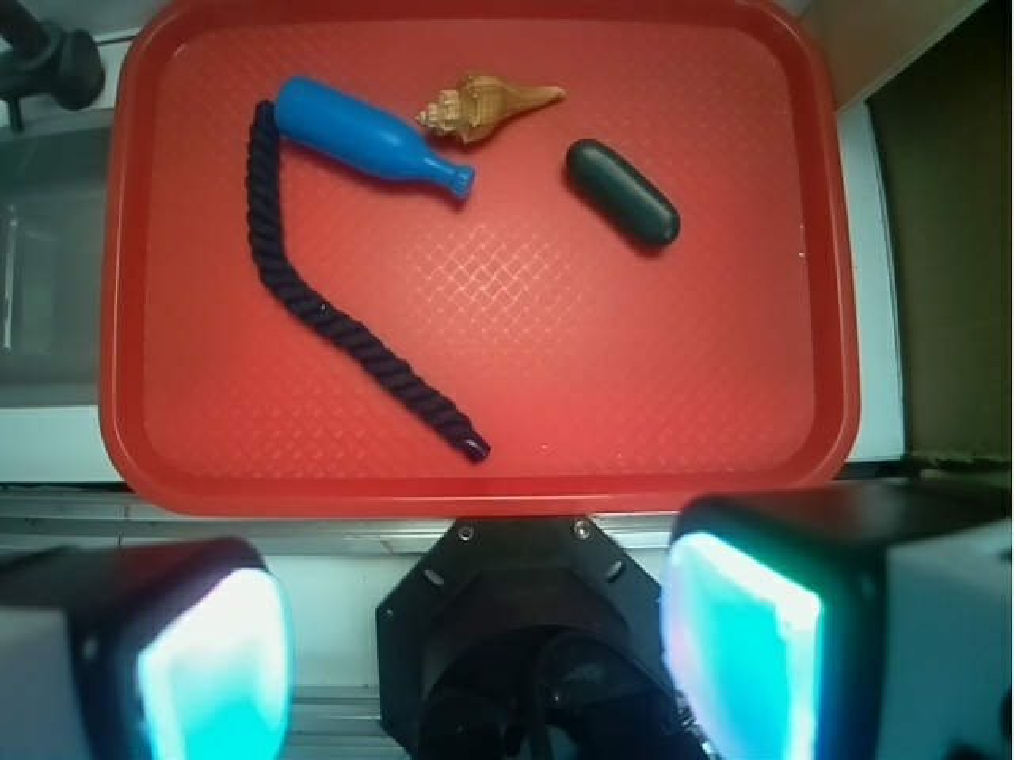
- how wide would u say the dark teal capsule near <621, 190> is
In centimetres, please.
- 2.7 cm
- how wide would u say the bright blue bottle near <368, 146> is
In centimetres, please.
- 3.2 cm
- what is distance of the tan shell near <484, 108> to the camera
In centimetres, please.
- 26.2 cm
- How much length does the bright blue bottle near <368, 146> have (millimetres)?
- 111 mm
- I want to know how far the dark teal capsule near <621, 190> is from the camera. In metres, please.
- 0.269 m
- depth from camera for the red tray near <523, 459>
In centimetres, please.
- 27.9 cm
